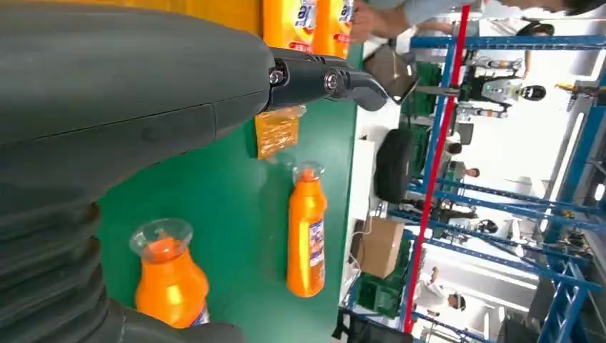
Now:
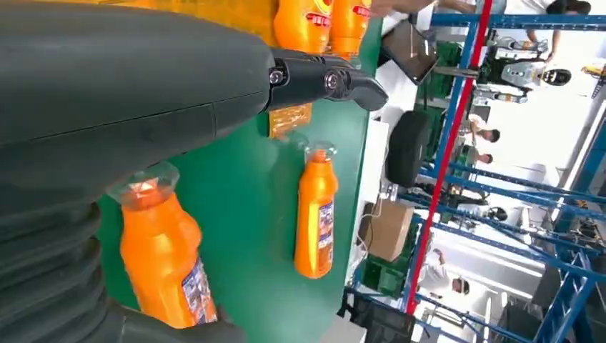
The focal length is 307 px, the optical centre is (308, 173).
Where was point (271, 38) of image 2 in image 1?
hidden
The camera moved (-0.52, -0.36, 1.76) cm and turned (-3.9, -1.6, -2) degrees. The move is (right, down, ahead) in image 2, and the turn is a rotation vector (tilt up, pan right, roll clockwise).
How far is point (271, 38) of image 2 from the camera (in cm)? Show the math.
Match in image 1: hidden, so can't triangulate
Estimated depth ~ 42.5 cm
